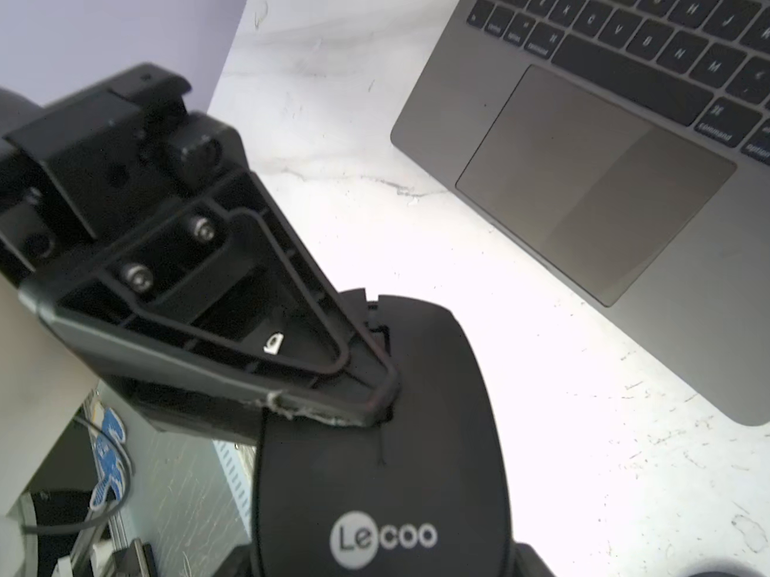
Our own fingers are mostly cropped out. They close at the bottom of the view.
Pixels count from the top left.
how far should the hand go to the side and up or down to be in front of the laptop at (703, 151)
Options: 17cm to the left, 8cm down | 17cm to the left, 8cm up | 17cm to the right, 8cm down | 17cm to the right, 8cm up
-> 17cm to the right, 8cm up
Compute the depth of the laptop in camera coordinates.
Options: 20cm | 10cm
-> 20cm
